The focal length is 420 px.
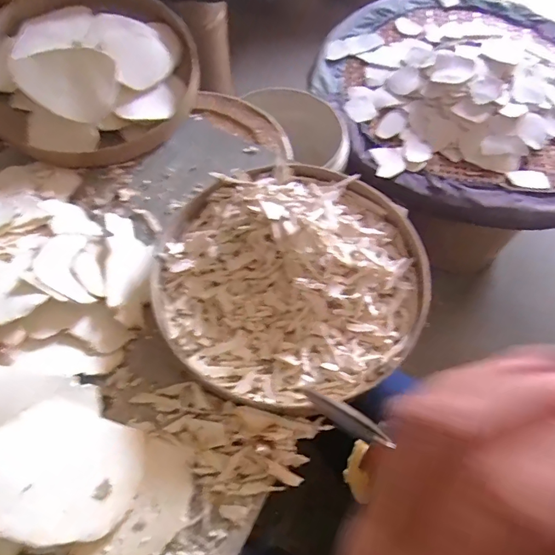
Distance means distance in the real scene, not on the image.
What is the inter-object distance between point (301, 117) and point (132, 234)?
0.589 m

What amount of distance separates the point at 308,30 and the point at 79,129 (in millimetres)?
826

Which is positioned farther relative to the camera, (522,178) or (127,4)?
(522,178)

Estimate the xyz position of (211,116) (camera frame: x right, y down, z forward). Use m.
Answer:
(-0.105, -0.257, 0.660)

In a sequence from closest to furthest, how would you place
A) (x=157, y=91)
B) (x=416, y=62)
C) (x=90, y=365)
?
(x=90, y=365), (x=157, y=91), (x=416, y=62)

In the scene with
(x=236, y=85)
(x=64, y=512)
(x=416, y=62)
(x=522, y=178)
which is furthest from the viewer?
(x=236, y=85)

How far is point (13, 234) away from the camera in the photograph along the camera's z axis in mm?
508

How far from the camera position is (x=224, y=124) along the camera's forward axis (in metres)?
0.656

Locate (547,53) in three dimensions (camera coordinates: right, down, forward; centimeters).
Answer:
(66.9, -55.4, 98.5)

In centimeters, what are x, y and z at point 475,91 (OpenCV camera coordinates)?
(42.8, -40.1, 86.6)

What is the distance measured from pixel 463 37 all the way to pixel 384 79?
0.750 ft

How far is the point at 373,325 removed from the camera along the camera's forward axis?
449 millimetres

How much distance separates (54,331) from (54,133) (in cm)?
28.5

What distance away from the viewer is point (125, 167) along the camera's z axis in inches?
23.28

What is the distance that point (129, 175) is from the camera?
58.4cm

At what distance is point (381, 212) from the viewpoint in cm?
52.4

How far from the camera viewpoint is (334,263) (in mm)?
458

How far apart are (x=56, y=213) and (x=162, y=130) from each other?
0.182 m

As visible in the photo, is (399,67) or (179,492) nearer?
(179,492)

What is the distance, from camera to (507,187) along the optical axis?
0.842m

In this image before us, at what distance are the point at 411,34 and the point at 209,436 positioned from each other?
1.092 meters

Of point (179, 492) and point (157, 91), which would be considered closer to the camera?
point (179, 492)

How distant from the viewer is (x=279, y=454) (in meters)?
0.406
